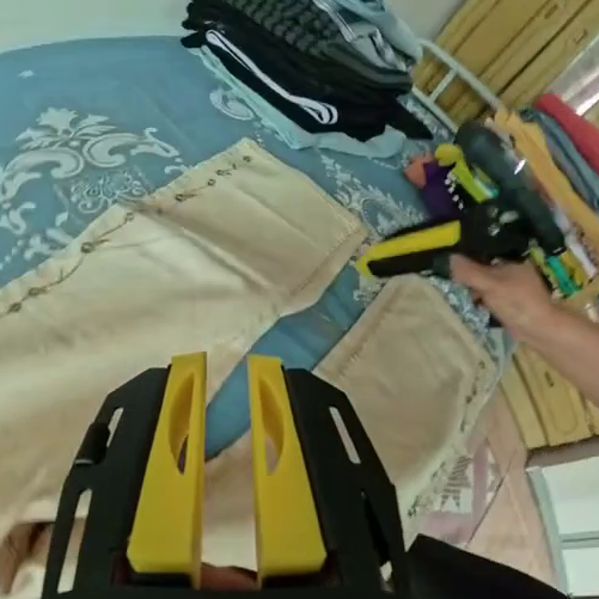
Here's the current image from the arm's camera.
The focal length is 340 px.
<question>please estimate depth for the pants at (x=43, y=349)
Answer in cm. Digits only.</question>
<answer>28.0</answer>
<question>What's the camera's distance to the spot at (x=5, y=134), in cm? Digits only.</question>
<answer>39.6</answer>
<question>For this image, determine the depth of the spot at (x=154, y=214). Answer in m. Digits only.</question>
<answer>0.452</answer>
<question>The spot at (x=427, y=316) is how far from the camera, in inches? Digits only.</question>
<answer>25.3</answer>
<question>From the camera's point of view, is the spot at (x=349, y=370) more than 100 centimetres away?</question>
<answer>no</answer>
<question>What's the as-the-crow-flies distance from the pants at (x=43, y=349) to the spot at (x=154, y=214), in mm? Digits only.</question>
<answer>250</answer>
